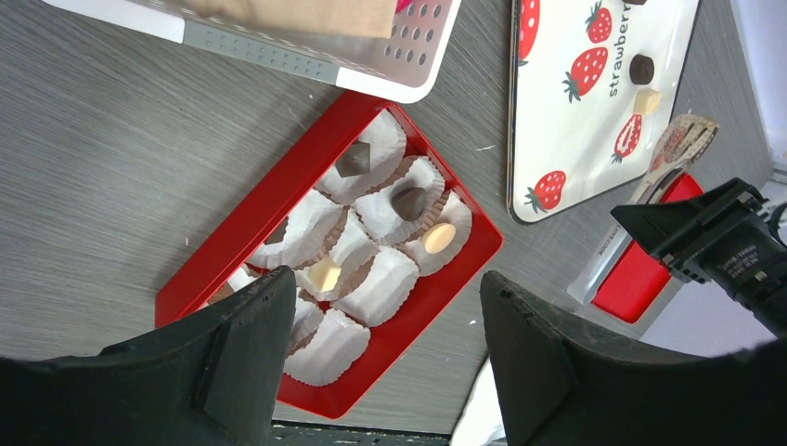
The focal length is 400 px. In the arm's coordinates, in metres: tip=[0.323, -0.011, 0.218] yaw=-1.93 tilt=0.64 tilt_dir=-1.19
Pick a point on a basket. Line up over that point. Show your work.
Basket: pixel (369, 58)
Where the gripper would land: (264, 147)
Error right in the image ≈ 0.081 m
Error up in the image ≈ 0.063 m
Image right, in the arm's axes = (cos(yaw), sin(yaw)) = (cos(-1.93), sin(-1.93)) = (-0.352, -0.936)
Image up, in the arm's axes = (-sin(yaw), cos(yaw)) = (0.936, -0.352)
Move = error right · image right + error up · image up = 0.081 · (-0.352, -0.936) + 0.063 · (0.936, -0.352) = (0.030, -0.098) m
Target = tip + move = (0.323, -0.011) + (0.030, -0.098) = (0.353, -0.109) m
Distance to move = √(0.030² + (-0.098)²) = 0.102 m
Lined up before the move (within 0.02 m)? 0.102 ≥ 0.02, so no
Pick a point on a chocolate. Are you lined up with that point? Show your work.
Chocolate: pixel (408, 202)
Where the gripper would land: (264, 147)
Error right in the image ≈ 0.119 m
Error up in the image ≈ -0.063 m
Image right, in the arm's axes = (cos(yaw), sin(yaw)) = (cos(-1.93), sin(-1.93)) = (-0.352, -0.936)
Image up, in the arm's axes = (-sin(yaw), cos(yaw)) = (0.936, -0.352)
Move = error right · image right + error up · image up = 0.119 · (-0.352, -0.936) + (-0.063) · (0.936, -0.352) = (-0.101, -0.089) m
Target = tip + move = (0.323, -0.011) + (-0.101, -0.089) = (0.222, -0.100) m
Distance to move = √((-0.101)² + (-0.089)²) = 0.135 m
Lined up (within 0.02 m)? 0.135 ≥ 0.02, so no
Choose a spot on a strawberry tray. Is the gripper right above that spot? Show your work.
Strawberry tray: pixel (588, 127)
Where the gripper would land: (264, 147)
Error right in the image ≈ 0.366 m
Error up in the image ≈ -0.022 m (as if seen from straight overhead; perspective puts the point's pixel above the landing spot)
Image right, in the arm's axes = (cos(yaw), sin(yaw)) = (cos(-1.93), sin(-1.93)) = (-0.352, -0.936)
Image up, in the arm's axes = (-sin(yaw), cos(yaw)) = (0.936, -0.352)
Move = error right · image right + error up · image up = 0.366 · (-0.352, -0.936) + (-0.022) · (0.936, -0.352) = (-0.149, -0.335) m
Target = tip + move = (0.323, -0.011) + (-0.149, -0.335) = (0.174, -0.346) m
Distance to move = √((-0.149)² + (-0.335)²) = 0.367 m
Lined up (within 0.02 m)? 0.367 ≥ 0.02, so no
